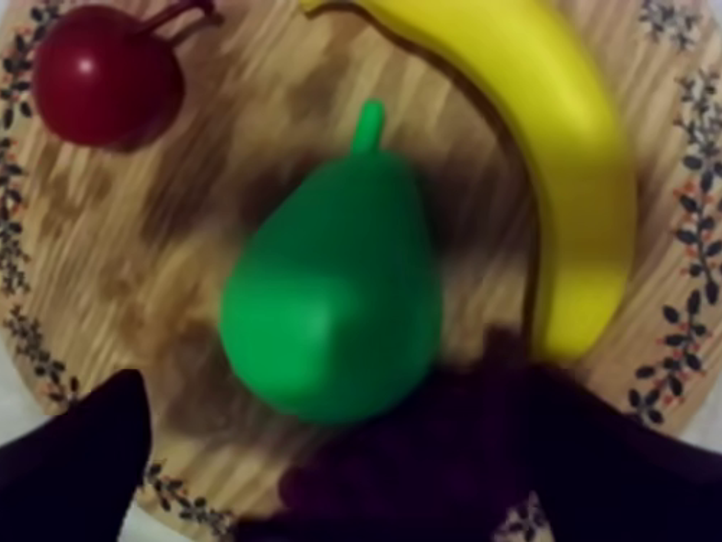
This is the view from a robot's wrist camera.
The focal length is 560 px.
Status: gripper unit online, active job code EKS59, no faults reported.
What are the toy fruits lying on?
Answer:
A patterned wooden board
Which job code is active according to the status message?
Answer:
The active job code is EKS59.
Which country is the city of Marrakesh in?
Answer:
Marrakesh is in Morocco.
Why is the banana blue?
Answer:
The banana isn't blue; it is yellow.
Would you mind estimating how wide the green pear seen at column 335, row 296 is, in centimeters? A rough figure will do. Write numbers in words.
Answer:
eight centimetres
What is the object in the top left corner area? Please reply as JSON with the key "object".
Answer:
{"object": "cherry"}
